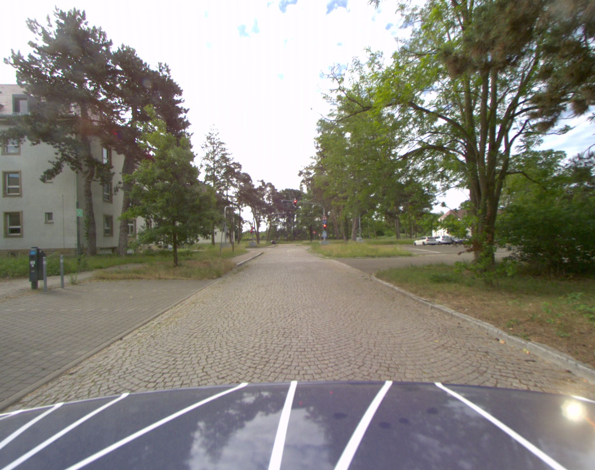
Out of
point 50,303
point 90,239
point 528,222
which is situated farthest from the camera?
point 90,239

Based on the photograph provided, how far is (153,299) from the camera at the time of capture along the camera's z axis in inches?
334

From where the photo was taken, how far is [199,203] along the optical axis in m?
14.3

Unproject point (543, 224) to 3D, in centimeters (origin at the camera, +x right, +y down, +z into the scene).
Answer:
(627, -27, 724)

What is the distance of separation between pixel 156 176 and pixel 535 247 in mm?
14395

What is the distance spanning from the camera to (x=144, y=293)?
9.38 m

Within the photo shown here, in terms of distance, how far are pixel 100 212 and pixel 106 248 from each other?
3.55 metres

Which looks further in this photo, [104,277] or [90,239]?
[90,239]

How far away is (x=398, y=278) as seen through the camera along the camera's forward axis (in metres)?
9.62

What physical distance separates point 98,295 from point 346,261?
15047 mm

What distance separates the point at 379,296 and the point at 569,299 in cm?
421

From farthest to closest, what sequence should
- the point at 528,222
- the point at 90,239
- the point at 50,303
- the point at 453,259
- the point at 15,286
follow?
the point at 90,239
the point at 453,259
the point at 15,286
the point at 528,222
the point at 50,303

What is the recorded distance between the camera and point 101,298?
850cm

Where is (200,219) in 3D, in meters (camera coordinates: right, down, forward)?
(-4.97, -0.76, 14.23)

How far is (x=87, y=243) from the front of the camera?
24768 millimetres

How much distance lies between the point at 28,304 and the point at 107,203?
77.8ft

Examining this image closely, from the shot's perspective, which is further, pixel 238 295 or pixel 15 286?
pixel 15 286

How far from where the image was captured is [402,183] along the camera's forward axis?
1005 cm

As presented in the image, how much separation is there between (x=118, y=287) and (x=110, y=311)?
3.84m

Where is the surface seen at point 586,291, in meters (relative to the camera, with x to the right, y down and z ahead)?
(7.31, 1.45, 7.18)

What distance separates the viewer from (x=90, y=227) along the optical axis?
2110cm

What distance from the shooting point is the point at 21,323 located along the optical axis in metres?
6.01

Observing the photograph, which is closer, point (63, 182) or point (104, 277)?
point (104, 277)
